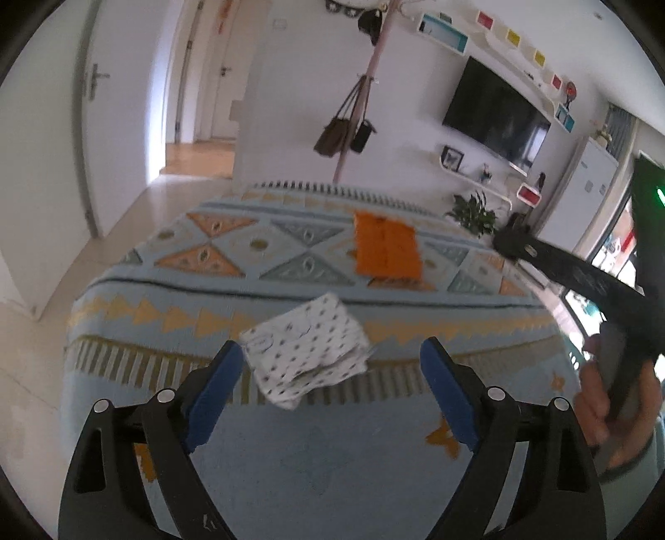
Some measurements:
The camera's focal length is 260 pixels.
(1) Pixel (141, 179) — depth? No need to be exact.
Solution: Around 1.39 m.
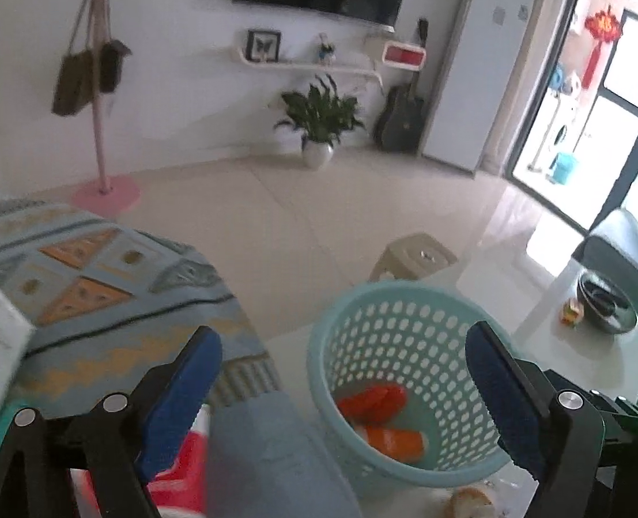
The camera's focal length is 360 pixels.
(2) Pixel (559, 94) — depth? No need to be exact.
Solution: Around 2.51 m.
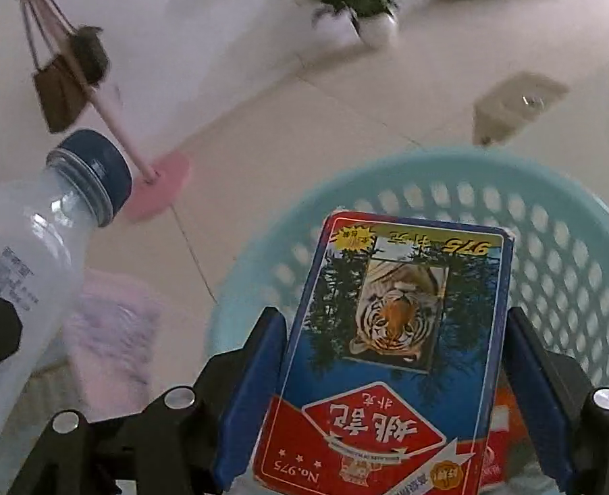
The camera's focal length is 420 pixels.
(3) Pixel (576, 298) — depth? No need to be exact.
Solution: Around 0.24 m.
